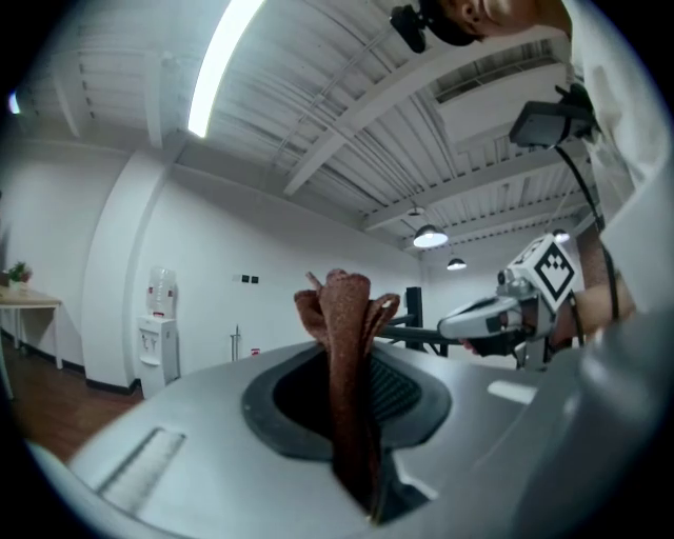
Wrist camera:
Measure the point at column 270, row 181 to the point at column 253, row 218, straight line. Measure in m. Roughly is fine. 0.6
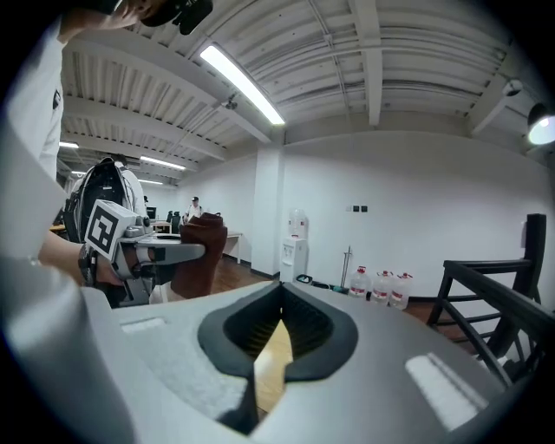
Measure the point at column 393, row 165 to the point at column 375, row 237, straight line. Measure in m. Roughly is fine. 1.0
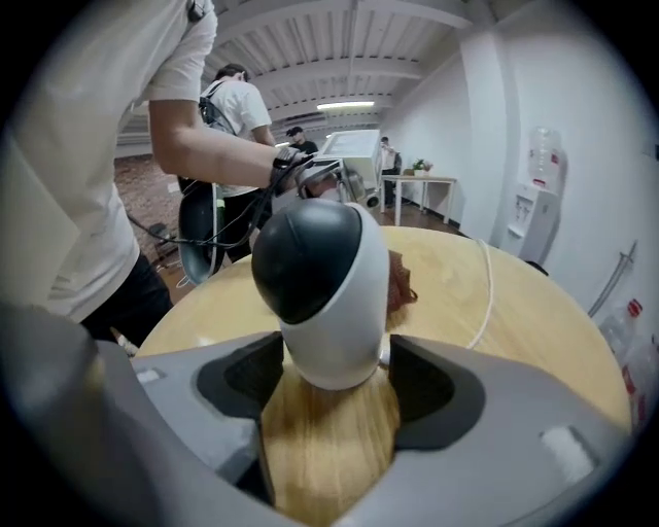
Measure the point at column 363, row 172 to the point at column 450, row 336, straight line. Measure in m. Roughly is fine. 0.2
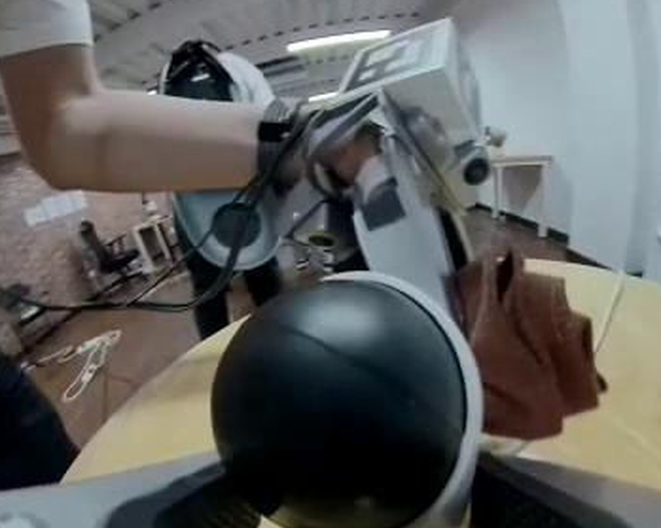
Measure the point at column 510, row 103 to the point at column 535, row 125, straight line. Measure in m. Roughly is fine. 0.4
